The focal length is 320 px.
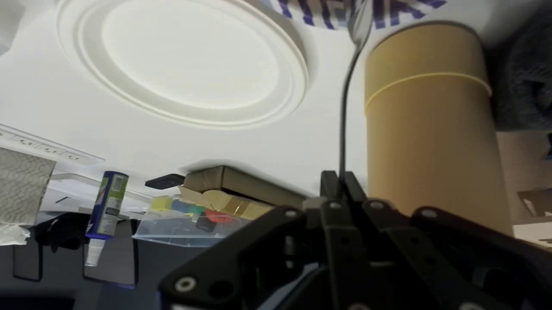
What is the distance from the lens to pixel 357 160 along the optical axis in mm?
505

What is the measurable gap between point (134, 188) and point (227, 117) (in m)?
0.54

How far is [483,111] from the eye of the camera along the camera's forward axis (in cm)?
21.9

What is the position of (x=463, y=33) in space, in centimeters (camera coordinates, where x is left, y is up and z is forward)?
(-13.7, 9.1, 23.3)

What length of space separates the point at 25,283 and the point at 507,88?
3043mm

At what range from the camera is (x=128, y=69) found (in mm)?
324

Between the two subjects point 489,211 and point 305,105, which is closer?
point 489,211

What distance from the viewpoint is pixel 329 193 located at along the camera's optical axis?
14.4 centimetres

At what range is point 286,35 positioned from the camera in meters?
0.24

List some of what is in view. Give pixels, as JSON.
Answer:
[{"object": "metal spoon", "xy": [343, 111]}]

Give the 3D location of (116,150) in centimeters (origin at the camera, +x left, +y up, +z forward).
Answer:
(28.4, 1.0, 55.8)

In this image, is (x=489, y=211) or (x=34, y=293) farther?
(x=34, y=293)

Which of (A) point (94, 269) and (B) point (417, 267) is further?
(A) point (94, 269)

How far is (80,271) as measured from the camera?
8.547 feet

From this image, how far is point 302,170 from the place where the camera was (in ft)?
1.88

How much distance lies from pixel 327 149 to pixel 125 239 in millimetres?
1180

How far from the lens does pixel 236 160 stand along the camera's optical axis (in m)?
0.56

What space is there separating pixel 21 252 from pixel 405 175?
8.383ft
